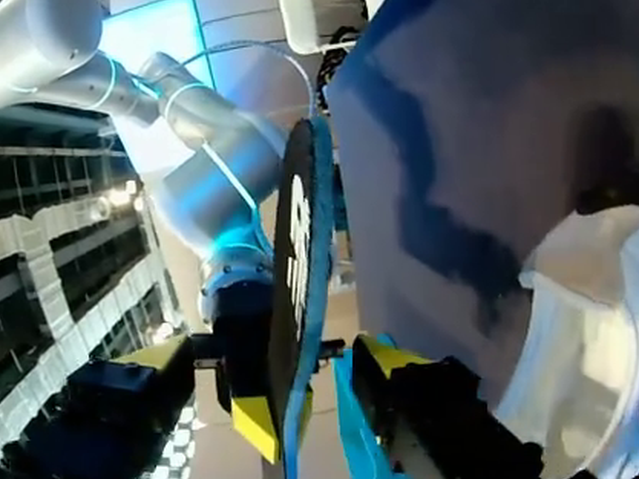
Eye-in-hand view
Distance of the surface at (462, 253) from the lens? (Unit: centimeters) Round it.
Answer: It's roughly 38 cm from the lens.
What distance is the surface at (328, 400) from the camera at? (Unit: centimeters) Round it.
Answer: The surface at (328, 400) sits about 237 cm away.
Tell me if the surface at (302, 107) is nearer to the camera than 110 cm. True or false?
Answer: False
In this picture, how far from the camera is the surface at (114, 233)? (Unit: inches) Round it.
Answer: Approximately 218 in.
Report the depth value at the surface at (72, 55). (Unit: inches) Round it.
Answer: Close to 8 in.
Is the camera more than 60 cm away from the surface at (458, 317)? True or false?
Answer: False
